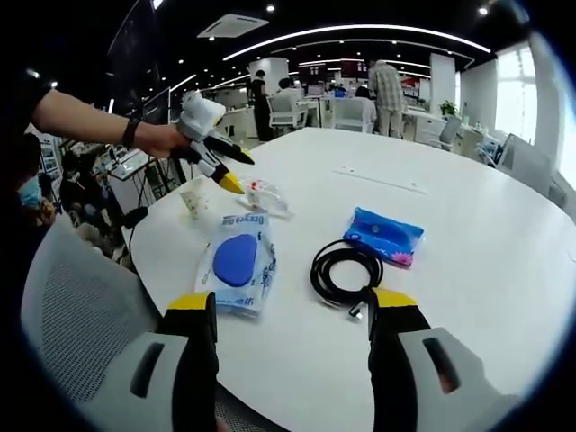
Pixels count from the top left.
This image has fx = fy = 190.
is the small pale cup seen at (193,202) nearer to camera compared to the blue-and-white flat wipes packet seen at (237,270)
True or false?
false
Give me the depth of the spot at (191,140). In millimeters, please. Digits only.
280
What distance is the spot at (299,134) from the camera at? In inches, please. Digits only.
39.9
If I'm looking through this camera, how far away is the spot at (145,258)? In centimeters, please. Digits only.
31.6
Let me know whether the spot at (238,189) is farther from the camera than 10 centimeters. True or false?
true
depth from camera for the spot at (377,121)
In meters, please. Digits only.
2.210
